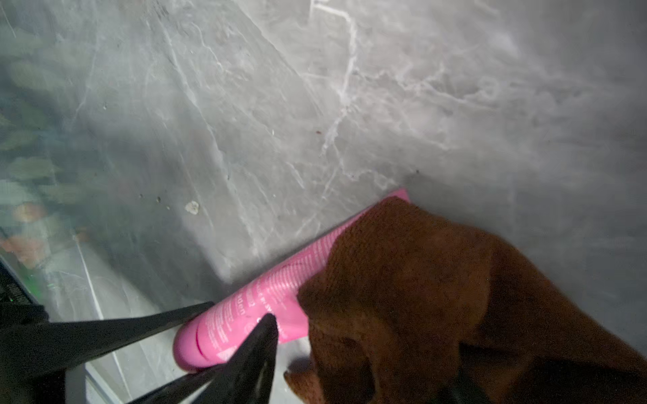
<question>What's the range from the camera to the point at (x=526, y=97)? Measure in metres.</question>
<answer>Approx. 0.084 m</answer>
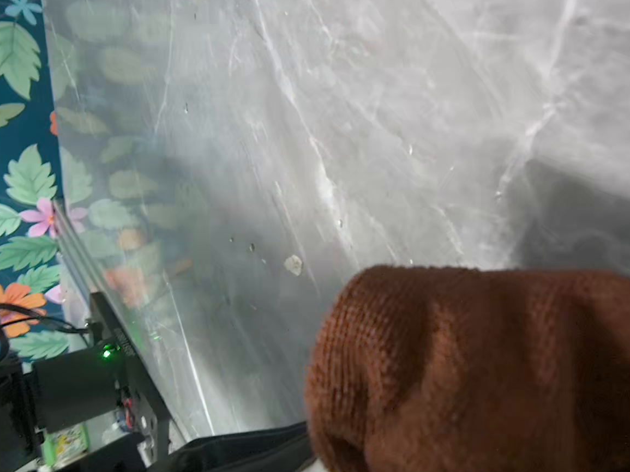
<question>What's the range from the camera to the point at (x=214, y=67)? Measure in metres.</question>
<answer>Approx. 0.204 m</answer>
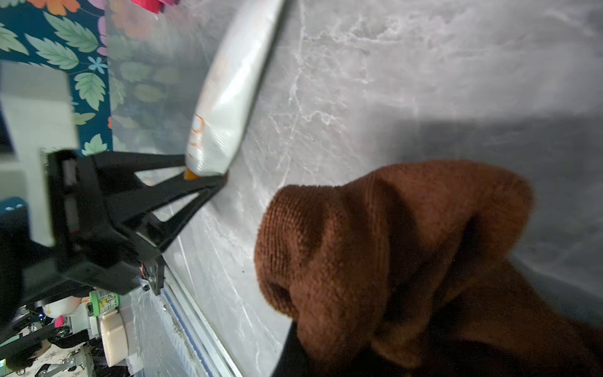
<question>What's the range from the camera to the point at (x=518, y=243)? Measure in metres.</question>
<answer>Approx. 0.081 m</answer>
